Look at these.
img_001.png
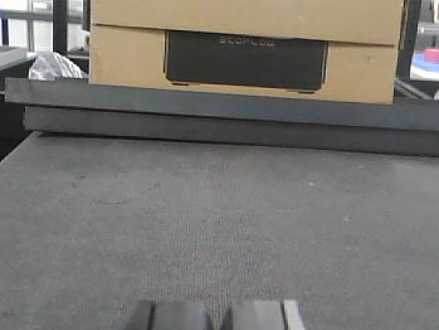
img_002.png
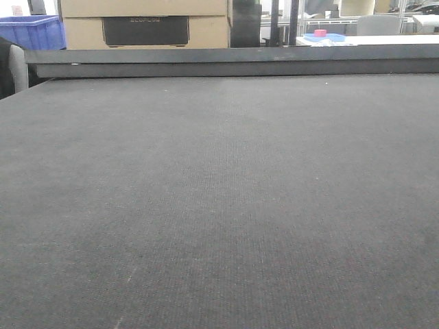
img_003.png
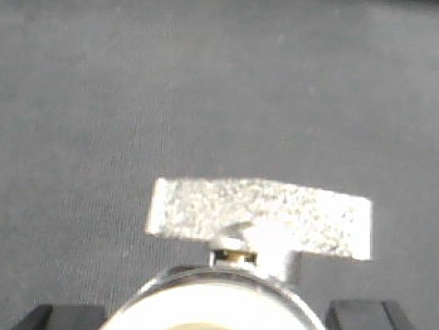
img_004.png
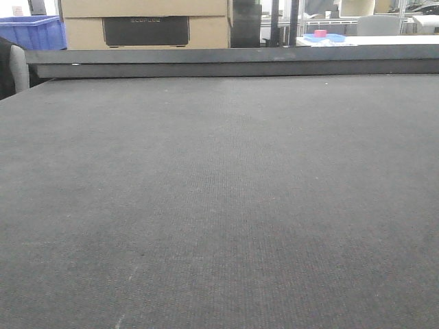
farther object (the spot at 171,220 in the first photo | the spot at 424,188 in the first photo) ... The spot at 424,188 in the first photo
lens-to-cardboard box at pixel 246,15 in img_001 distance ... 91.8 centimetres
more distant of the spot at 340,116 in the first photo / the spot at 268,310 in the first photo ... The spot at 340,116 in the first photo
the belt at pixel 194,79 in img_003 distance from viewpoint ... 63.6 centimetres
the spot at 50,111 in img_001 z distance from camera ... 91.9 centimetres
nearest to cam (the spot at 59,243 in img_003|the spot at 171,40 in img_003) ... The spot at 59,243 in img_003
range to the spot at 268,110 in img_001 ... 91.8 centimetres
